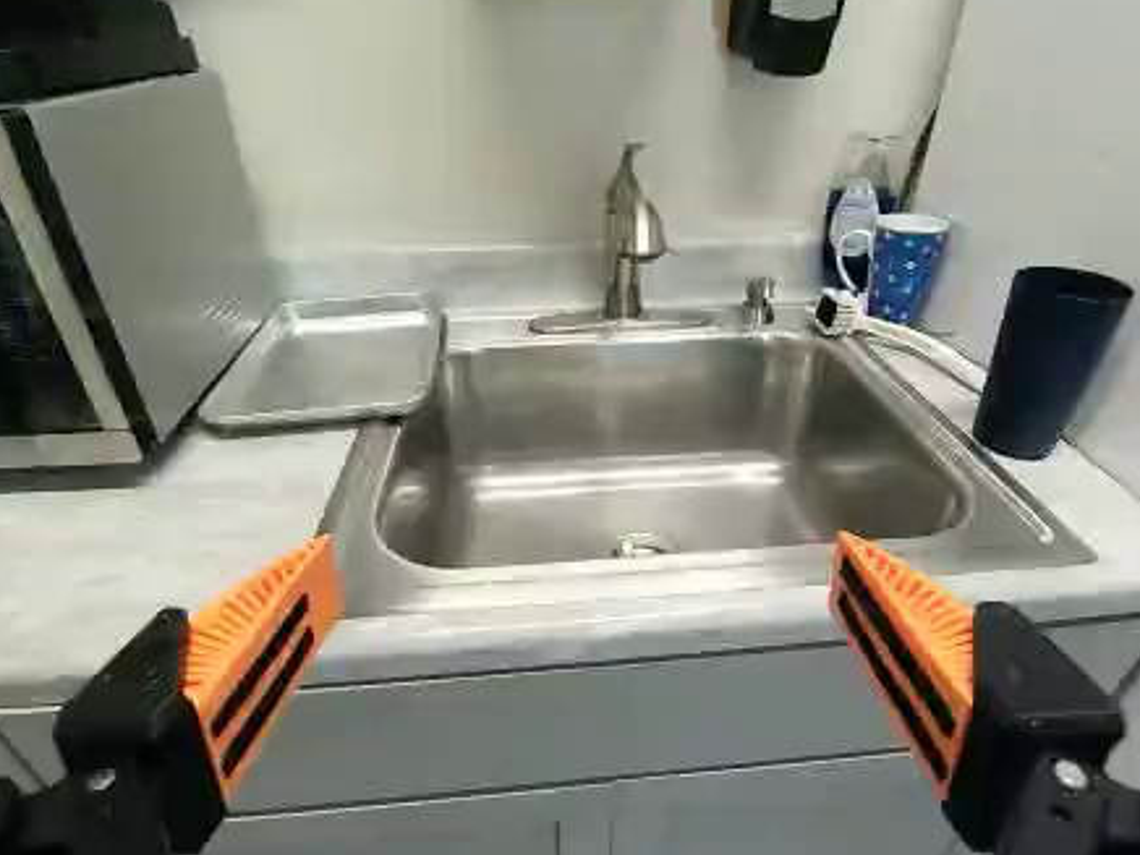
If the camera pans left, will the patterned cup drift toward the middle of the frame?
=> no
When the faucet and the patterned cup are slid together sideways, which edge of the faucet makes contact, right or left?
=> right
